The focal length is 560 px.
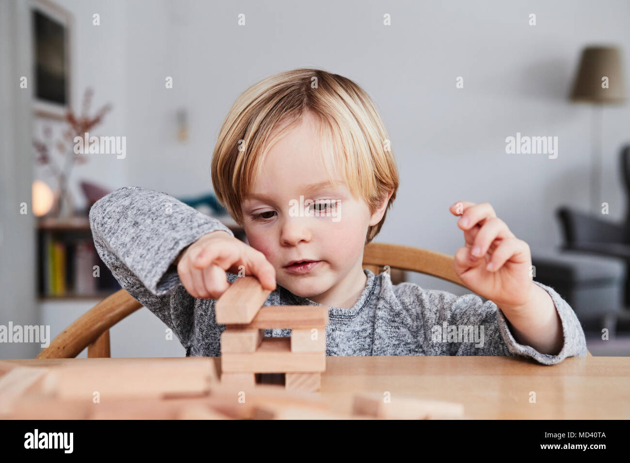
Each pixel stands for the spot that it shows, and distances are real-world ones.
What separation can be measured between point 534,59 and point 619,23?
0.66 metres

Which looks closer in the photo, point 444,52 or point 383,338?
point 383,338

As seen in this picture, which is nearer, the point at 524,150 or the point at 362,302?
the point at 362,302

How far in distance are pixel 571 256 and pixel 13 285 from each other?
9.98ft

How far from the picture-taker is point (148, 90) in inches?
183

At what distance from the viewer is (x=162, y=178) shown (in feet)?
15.5

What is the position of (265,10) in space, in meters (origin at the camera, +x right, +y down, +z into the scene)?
(-0.39, -1.72, 4.39)

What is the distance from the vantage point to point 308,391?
49 centimetres

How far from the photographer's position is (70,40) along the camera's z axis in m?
3.96

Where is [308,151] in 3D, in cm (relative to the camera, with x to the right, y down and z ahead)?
(-1, -12, 83)

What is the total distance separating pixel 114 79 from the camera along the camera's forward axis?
4539 mm

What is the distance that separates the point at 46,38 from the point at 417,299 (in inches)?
138

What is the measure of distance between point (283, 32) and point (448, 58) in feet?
4.28

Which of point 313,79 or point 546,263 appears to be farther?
point 546,263

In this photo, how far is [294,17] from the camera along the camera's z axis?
438cm

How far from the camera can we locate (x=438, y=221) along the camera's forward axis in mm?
4430

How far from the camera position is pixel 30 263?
118 inches

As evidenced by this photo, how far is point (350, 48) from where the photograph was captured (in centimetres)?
437

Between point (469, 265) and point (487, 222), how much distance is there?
7 centimetres

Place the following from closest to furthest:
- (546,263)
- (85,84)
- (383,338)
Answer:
(383,338) → (546,263) → (85,84)

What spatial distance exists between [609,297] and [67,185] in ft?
11.6

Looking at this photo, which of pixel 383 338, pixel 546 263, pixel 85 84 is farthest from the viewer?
pixel 85 84

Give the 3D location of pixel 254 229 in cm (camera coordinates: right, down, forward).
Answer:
(-9, 0, 83)
